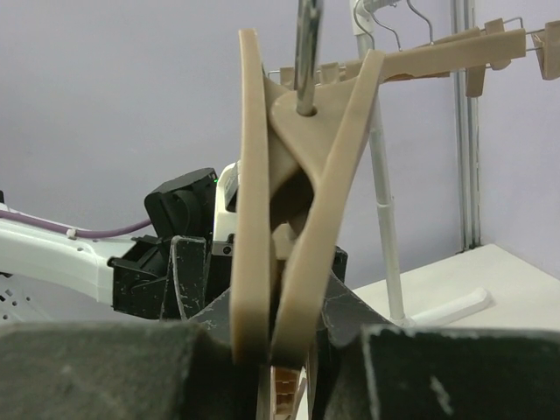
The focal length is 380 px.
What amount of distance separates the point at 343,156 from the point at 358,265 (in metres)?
0.830

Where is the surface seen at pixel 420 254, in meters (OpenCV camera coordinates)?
(0.346, 0.109, 0.916)

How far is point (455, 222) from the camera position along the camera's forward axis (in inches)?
35.75

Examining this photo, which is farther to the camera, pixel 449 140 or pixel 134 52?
pixel 449 140

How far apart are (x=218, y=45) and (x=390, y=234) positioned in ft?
1.471

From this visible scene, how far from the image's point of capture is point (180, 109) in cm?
70.3

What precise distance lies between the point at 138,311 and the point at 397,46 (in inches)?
26.63

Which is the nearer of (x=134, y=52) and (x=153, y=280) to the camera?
(x=153, y=280)

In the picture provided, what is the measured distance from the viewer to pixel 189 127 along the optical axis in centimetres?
71.6

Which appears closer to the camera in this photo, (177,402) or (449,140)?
(177,402)

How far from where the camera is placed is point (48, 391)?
31mm

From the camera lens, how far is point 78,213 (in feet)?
2.376

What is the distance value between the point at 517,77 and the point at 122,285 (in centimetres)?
73.8

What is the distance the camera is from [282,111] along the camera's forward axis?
0.103 meters

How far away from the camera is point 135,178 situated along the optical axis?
0.725m

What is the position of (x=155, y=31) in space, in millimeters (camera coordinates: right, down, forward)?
(-215, -308, 659)

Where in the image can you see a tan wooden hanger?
(286, 201)

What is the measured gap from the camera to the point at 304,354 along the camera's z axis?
0.232 feet
